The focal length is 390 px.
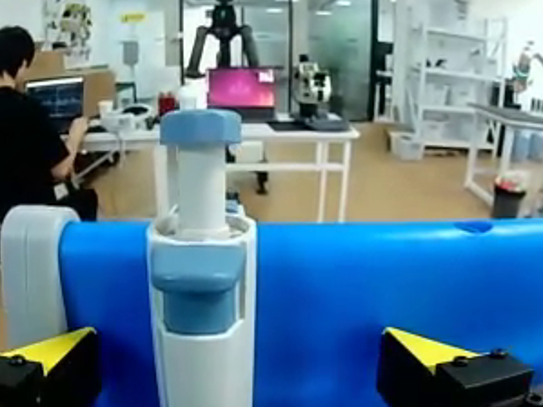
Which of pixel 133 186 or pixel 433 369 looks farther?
pixel 133 186

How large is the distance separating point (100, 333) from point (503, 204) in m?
2.959

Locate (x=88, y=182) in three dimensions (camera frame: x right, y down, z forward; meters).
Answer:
(-1.591, -0.177, 3.091)

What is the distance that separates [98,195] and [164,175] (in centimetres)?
153.8

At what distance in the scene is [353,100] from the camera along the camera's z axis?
5.662 metres

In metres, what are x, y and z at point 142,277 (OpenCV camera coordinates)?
(-0.036, 0.021, 0.104)

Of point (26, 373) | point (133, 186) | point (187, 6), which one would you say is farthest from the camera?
point (187, 6)

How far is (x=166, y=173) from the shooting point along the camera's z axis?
5.252 feet

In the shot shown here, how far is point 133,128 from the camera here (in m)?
1.523

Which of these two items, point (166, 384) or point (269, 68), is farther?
point (269, 68)

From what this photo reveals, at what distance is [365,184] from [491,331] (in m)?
3.176

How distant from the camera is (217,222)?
0.085 metres

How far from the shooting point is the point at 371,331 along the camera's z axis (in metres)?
0.110

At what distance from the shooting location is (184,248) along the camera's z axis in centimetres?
7.6

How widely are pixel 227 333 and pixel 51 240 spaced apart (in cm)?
6.0

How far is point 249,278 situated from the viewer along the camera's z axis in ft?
0.278

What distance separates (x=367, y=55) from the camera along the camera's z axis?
5.410 metres

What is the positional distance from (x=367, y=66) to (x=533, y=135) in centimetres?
264.9

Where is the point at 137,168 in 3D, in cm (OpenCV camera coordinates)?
(-126.7, -33.3, 349.0)

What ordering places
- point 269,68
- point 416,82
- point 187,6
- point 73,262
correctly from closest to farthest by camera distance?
point 73,262, point 269,68, point 416,82, point 187,6

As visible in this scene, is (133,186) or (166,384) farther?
(133,186)

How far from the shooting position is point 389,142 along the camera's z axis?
4431 mm

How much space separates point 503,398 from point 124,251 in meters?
0.105
